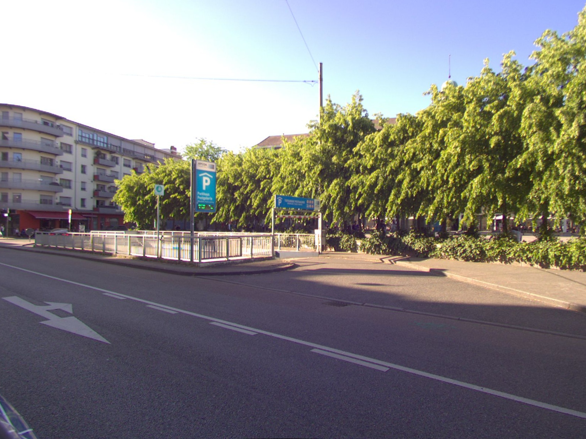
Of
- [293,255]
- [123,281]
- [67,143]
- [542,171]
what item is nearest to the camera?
[123,281]

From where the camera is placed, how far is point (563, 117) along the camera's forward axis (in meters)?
10.4

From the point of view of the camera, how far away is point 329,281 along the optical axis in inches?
423

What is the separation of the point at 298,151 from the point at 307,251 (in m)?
7.28

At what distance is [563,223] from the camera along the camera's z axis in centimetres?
1165

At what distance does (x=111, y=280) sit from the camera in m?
10.6

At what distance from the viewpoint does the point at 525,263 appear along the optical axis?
13038 mm

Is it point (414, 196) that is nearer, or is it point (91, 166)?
point (414, 196)

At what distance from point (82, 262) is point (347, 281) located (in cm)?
1255

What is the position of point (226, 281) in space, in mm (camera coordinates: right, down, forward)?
(-2002, 1816, 11048)

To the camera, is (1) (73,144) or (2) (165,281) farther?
(1) (73,144)

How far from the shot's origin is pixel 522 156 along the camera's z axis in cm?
1237

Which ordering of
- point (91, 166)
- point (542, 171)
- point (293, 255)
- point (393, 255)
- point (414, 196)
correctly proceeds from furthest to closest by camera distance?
point (91, 166) → point (293, 255) → point (393, 255) → point (414, 196) → point (542, 171)

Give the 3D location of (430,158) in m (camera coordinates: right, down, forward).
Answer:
(5.76, -2.47, 15.42)

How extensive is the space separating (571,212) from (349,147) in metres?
10.4

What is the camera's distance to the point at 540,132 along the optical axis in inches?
440

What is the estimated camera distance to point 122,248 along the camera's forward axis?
17.0 m

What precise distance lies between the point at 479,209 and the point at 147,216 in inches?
1146

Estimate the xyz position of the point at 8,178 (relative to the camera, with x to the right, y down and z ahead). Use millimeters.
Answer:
(-40156, -5631, 50779)

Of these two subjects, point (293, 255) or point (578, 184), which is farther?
point (293, 255)

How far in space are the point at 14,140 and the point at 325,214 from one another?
52731mm

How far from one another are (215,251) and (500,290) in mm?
9377

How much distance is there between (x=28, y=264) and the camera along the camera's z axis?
15.2 meters
